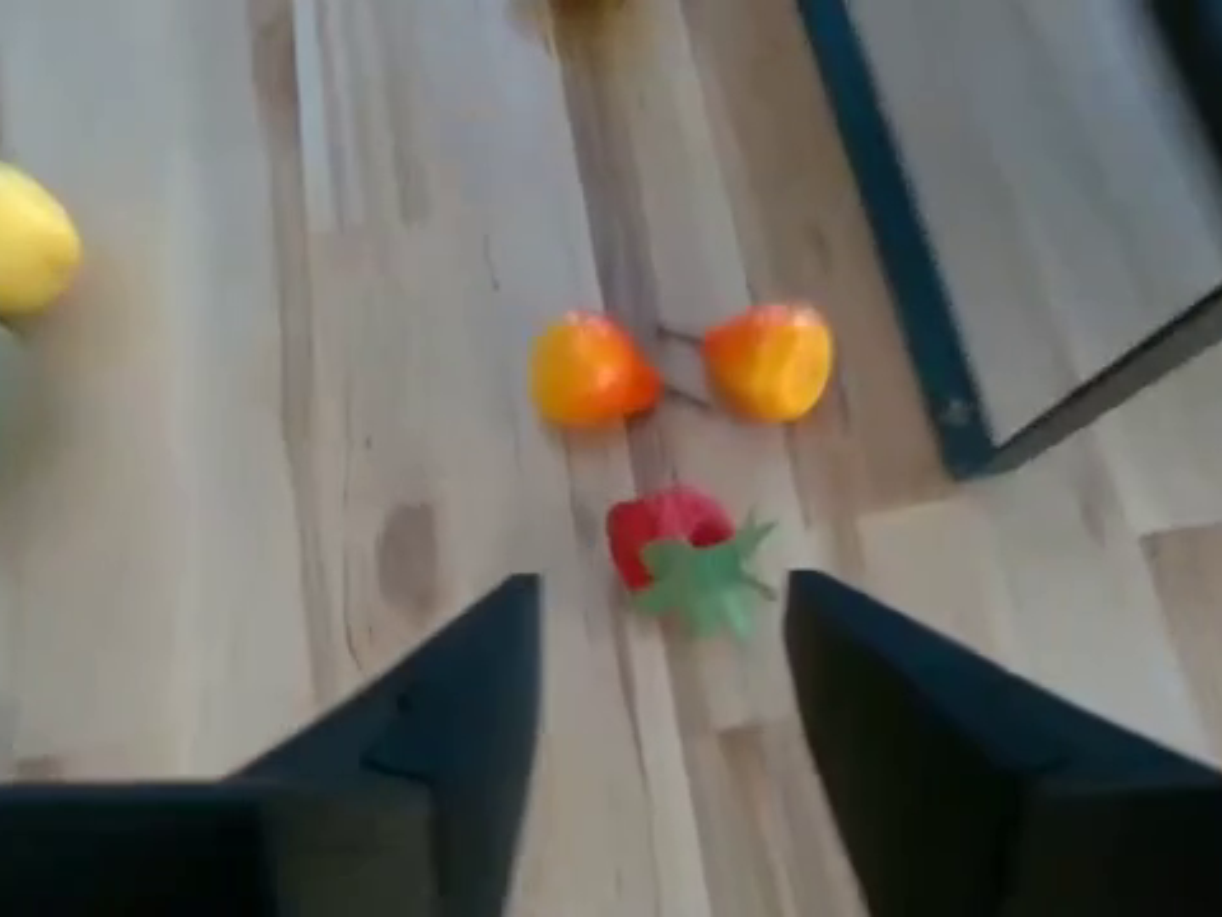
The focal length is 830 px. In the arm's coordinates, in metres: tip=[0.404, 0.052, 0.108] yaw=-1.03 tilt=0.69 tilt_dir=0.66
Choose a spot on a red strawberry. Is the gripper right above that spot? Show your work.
Red strawberry: pixel (681, 551)
Where the gripper would land: (681, 668)
Gap right in the picture ≈ 0.001 m
Gap up in the picture ≈ 0.025 m
Picture right, in the arm's axes = (cos(yaw), sin(yaw)) = (cos(-1.03), sin(-1.03)) = (0.515, -0.857)
Picture up, in the arm's axes = (-sin(yaw), cos(yaw)) = (0.857, 0.515)
Move = gap right × picture right + gap up × picture up = 0.001 × (0.515, -0.857) + 0.025 × (0.857, 0.515) = (0.022, 0.012) m
Goal = tip + move = (0.404, 0.052) + (0.022, 0.012) = (0.426, 0.064) m
Length of the move = √(0.022² + 0.012²) = 0.025 m
Lined up (within 0.02 m)? 0.025 ≥ 0.02, so no
